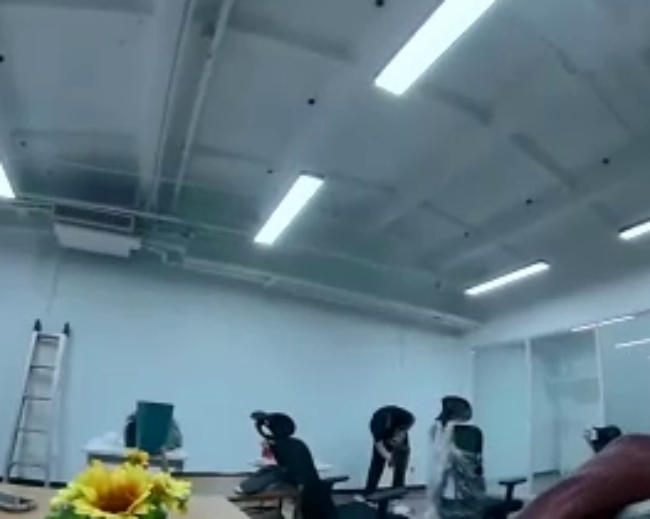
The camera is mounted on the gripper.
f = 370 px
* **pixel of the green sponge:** Not in this picture
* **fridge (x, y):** Not in frame
